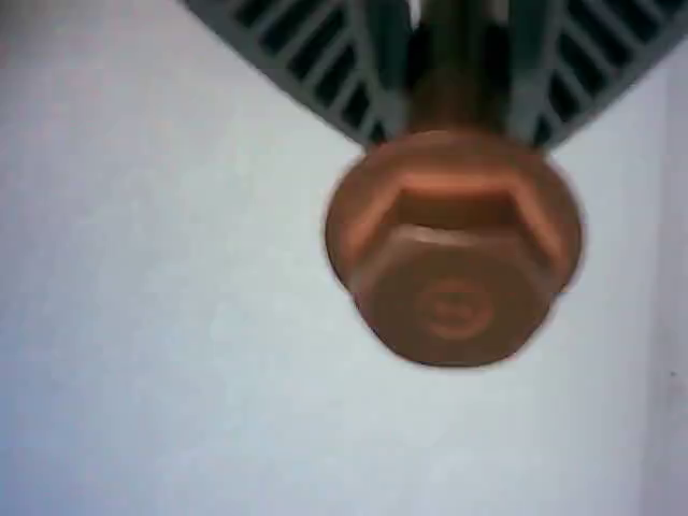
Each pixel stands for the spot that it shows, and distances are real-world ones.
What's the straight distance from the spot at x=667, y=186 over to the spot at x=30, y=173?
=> 35.4 cm.
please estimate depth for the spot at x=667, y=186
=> 26.3 cm.
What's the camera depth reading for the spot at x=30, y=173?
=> 28.3 cm.
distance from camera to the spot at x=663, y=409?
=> 26.2 cm.
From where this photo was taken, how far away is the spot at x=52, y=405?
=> 28.1 cm.
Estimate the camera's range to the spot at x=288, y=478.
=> 27.2 cm.
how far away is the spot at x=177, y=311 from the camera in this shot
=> 27.7 cm.
